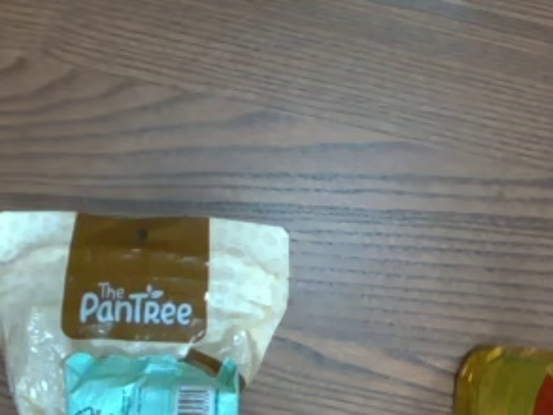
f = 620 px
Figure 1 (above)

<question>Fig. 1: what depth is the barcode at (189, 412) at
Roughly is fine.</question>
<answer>about 269 mm</answer>
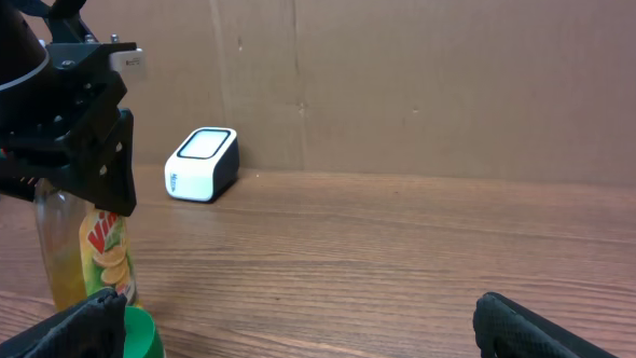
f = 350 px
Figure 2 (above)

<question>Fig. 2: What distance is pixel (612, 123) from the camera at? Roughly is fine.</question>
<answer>about 525 mm</answer>
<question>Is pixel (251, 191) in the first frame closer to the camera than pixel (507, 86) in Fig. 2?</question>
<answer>yep</answer>
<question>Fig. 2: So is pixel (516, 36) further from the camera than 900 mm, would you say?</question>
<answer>nope</answer>
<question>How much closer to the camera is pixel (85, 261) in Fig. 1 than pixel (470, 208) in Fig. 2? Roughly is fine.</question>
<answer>208 mm</answer>
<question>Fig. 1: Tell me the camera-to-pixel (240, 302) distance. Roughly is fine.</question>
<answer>about 308 mm</answer>
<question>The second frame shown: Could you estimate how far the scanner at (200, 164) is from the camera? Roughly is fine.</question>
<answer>about 540 mm</answer>
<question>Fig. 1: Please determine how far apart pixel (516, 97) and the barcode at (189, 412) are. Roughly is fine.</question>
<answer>about 265 mm</answer>
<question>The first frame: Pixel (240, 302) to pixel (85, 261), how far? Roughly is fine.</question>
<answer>about 80 mm</answer>
